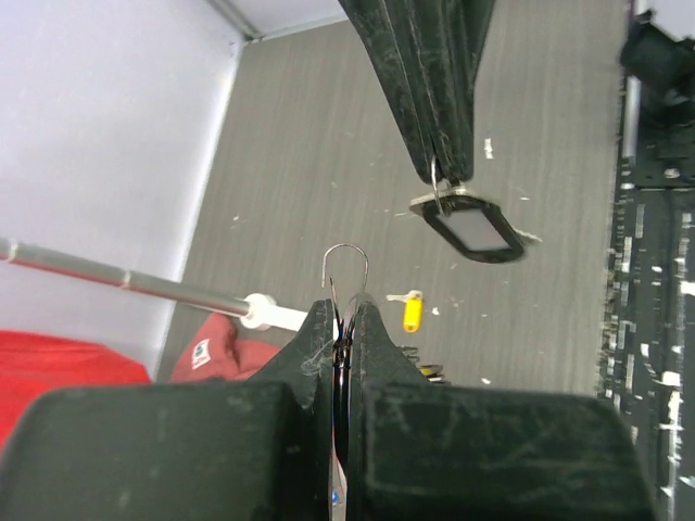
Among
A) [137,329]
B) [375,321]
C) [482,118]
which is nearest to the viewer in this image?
[375,321]

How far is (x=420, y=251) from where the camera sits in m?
0.595

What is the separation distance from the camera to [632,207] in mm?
481

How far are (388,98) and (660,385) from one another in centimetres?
47.8

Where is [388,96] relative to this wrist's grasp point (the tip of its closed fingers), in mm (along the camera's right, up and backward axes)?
(12, 58, 45)

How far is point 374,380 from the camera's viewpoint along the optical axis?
0.267 feet

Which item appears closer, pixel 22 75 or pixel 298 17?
pixel 22 75

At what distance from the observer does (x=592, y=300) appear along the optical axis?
479 millimetres

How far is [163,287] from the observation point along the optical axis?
52.3 cm

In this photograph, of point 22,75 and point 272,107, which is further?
point 272,107

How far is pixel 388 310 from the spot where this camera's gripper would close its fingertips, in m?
0.454

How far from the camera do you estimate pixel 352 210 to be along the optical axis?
0.668 metres

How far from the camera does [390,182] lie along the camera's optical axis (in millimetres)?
647

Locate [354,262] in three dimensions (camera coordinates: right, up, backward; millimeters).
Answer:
(10, 0, -643)

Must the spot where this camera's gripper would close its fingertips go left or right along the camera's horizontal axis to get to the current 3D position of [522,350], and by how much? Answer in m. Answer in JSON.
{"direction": "right", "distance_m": 0.209}

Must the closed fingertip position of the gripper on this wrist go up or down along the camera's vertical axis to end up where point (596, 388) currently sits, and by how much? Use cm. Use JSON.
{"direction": "down", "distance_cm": 11.9}

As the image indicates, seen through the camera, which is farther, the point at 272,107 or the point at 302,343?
the point at 272,107

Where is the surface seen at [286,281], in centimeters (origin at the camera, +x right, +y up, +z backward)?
(-10.1, -3.2, -69.6)

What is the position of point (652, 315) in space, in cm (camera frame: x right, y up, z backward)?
(32.3, -5.6, -44.7)

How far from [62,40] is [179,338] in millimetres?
514

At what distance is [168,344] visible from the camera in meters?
0.795

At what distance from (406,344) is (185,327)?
435 millimetres

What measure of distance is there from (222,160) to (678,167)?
0.736 m

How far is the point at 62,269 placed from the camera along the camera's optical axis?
42.0 cm

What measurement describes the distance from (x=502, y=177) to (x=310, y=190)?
311 mm

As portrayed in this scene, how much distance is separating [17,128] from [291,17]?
1.794 feet

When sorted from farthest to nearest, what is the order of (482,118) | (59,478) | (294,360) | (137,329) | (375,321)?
(137,329) → (482,118) → (375,321) → (294,360) → (59,478)
